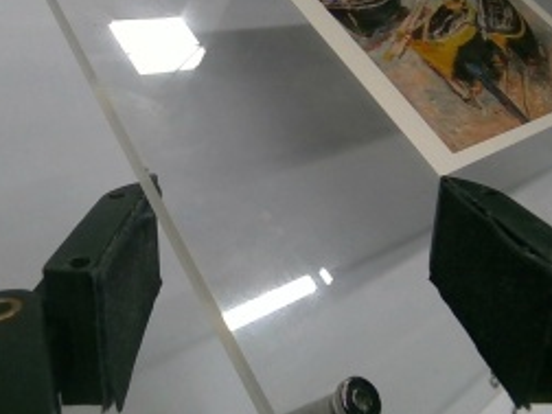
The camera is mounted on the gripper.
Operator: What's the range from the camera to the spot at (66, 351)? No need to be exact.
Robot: It's about 3 inches away.
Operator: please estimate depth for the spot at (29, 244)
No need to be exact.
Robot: Roughly 5 inches from the viewpoint.
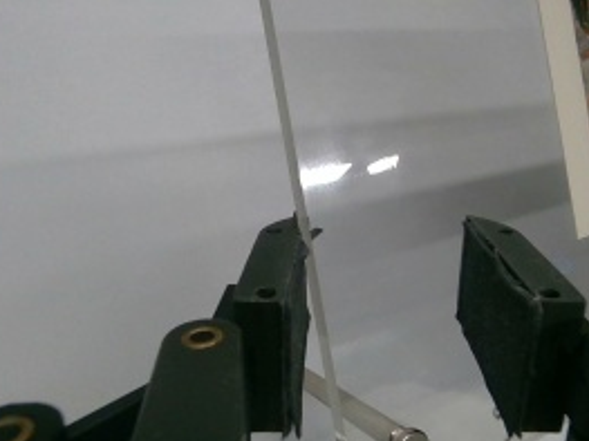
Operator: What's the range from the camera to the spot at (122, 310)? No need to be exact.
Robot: It's about 7 inches away.
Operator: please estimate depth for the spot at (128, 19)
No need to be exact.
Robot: Roughly 11 inches from the viewpoint.
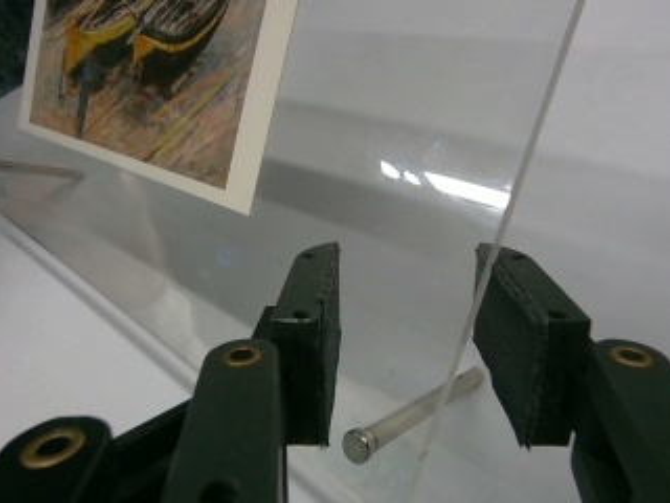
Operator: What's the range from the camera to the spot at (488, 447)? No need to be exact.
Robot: It's about 5 inches away.
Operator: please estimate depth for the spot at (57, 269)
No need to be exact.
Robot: Roughly 11 inches from the viewpoint.
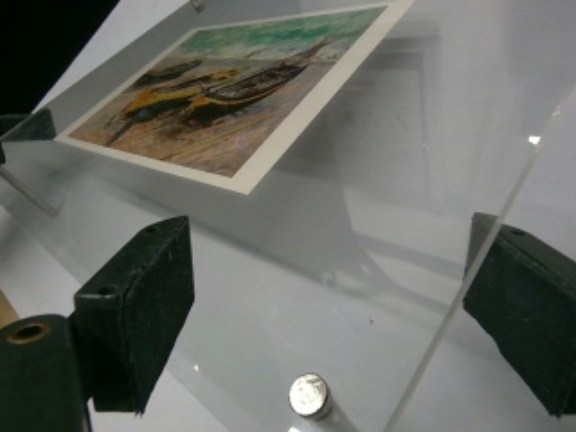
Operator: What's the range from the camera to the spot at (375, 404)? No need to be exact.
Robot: It's about 5 inches away.
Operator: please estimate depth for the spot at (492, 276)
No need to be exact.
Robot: Roughly 3 inches from the viewpoint.
